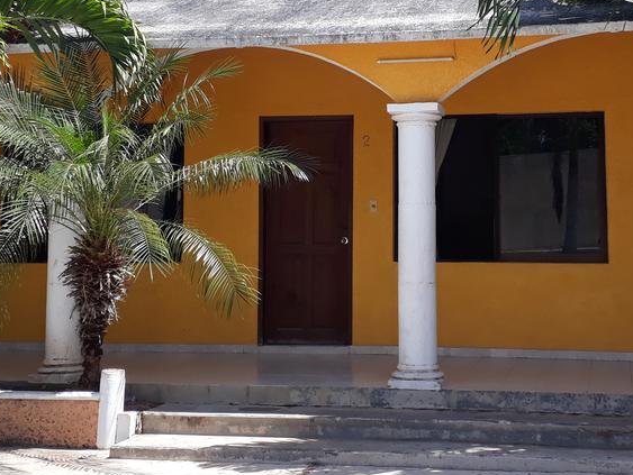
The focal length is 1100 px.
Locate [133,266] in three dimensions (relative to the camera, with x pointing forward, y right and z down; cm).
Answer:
(863, -140, 22)

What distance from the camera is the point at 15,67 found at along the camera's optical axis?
9571 mm

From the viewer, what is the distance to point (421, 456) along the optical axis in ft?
24.1

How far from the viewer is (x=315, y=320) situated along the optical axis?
11.2 m

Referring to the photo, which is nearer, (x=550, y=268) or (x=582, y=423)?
(x=582, y=423)

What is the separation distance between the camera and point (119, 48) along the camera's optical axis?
8344mm

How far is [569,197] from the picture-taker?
10453 millimetres

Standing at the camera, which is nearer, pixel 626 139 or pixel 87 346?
pixel 87 346

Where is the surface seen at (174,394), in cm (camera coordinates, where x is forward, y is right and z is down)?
(900, -112, 124)

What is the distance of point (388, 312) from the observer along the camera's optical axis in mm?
10820

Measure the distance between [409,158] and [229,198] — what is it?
3114 millimetres

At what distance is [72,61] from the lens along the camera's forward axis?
8705mm

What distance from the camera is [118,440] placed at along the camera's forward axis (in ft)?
26.6

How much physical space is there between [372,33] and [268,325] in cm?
388

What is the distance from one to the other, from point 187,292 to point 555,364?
3.77 meters

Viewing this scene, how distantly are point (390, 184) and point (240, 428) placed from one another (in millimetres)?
3514

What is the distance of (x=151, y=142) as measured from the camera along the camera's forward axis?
8197 millimetres

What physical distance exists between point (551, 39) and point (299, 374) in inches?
139

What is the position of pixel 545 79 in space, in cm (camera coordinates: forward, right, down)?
(1038, 221, -152)

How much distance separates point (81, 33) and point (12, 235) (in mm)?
2241

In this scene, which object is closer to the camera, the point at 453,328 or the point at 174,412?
the point at 174,412
